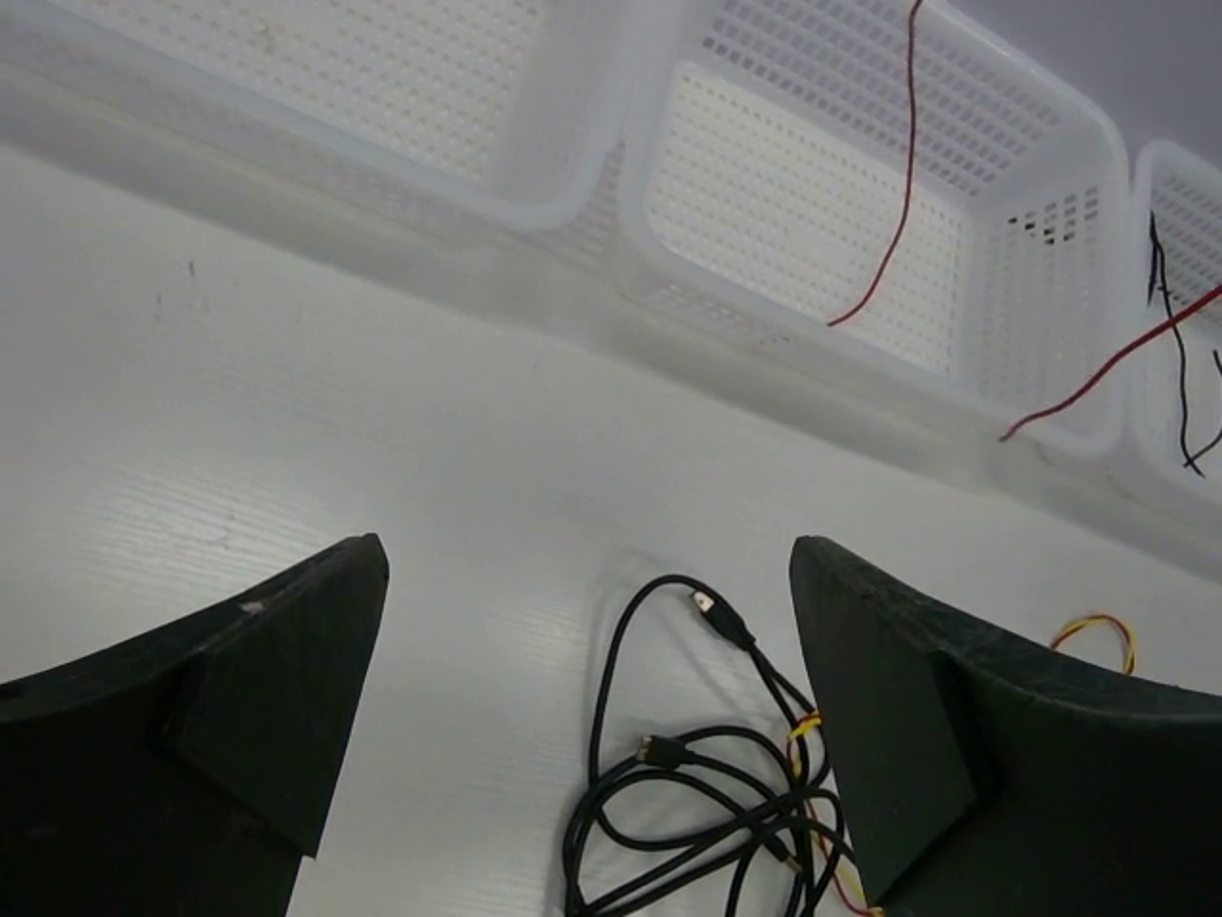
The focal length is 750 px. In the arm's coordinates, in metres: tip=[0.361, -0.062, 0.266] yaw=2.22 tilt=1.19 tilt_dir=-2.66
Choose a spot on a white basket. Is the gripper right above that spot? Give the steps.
White basket: pixel (760, 190)
Spot straight below the gripper: (418, 625)
Offset right in the picture ≈ 0.208 m
Offset up in the picture ≈ 0.294 m
Picture right, in the arm's axes = (cos(yaw), sin(yaw)) = (cos(2.22), sin(2.22)) = (-0.605, 0.797)
Picture up, in the arm's axes = (-sin(yaw), cos(yaw)) = (-0.797, -0.605)
Move = offset right × picture right + offset up × picture up = 0.208 × (-0.605, 0.797) + 0.294 × (-0.797, -0.605) = (-0.360, -0.012) m
Goal = tip + move = (0.361, -0.062) + (-0.360, -0.012) = (0.001, -0.074) m
Distance to move = √((-0.360)² + (-0.012)²) = 0.360 m
Lined up (within 0.02 m)? 0.360 ≥ 0.02, so no
